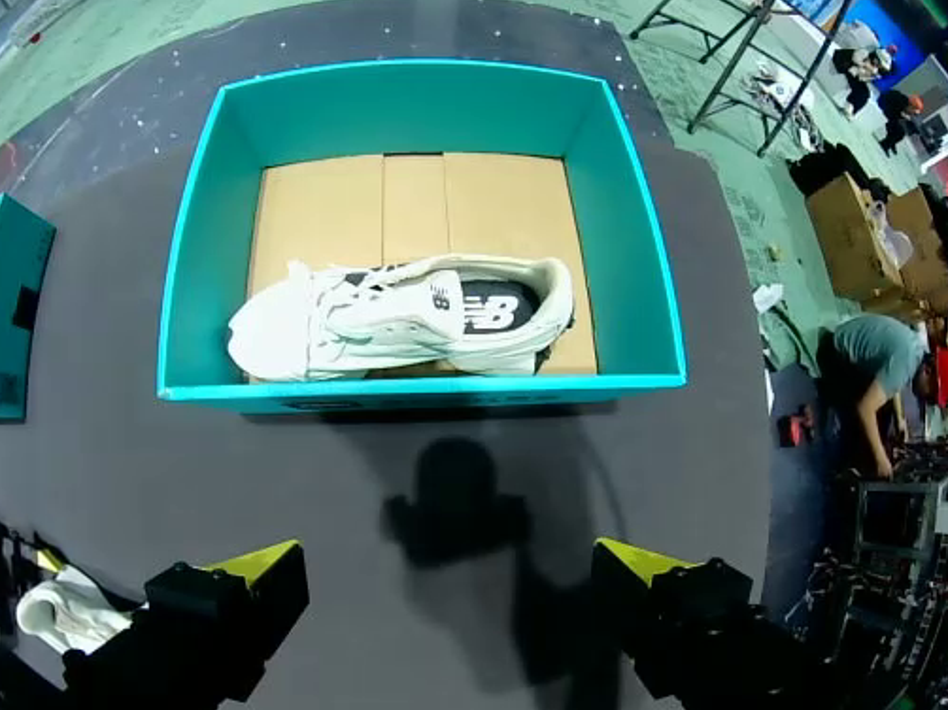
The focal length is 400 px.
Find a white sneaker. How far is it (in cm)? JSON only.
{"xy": [484, 314], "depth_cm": 33.3}
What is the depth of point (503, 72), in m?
0.270
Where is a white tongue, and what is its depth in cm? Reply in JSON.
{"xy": [429, 301], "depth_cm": 28.5}
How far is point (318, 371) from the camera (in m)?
0.293
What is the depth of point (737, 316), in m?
0.415
